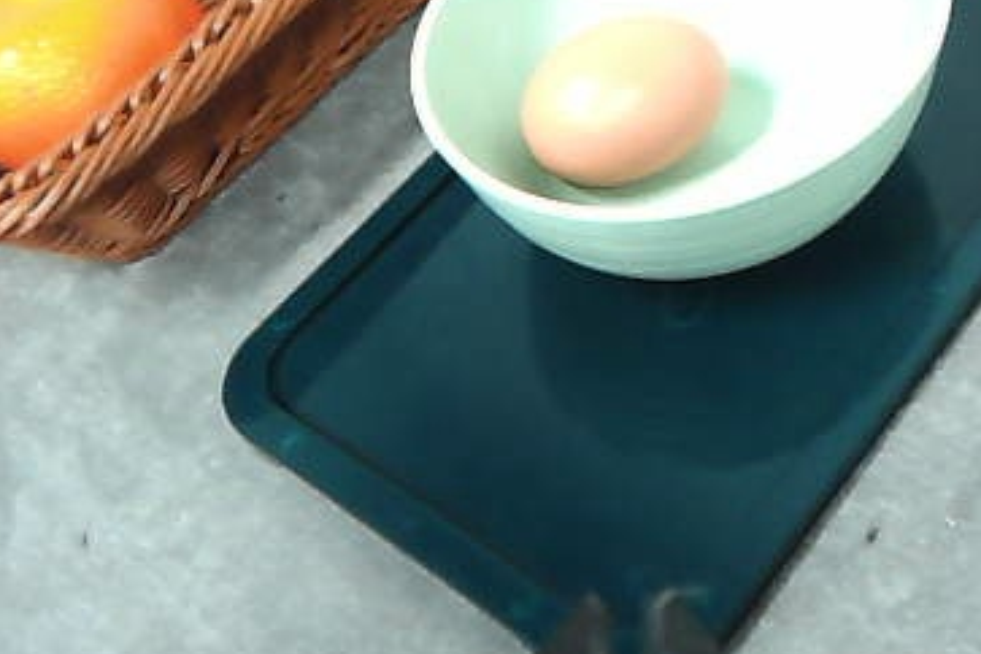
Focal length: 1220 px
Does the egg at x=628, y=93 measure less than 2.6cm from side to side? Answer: No
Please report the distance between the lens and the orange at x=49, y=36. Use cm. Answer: 34.3cm
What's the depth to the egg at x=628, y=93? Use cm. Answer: 31.4cm
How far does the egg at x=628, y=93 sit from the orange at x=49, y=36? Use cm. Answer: 16.5cm
